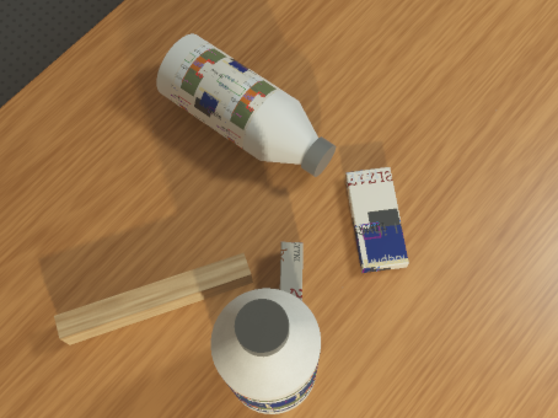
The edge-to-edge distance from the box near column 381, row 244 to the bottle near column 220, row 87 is 0.016 m.
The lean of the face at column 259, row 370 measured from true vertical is 34 deg.
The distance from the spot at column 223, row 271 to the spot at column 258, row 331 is 0.157 m.
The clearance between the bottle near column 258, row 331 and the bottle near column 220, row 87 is 0.118 m.
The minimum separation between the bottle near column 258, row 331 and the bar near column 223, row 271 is 0.035 m.
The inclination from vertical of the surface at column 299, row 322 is 34 deg.
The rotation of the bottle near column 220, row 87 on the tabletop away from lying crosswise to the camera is 37 deg.
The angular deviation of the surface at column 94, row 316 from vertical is 90 deg.
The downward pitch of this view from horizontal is 68 deg.
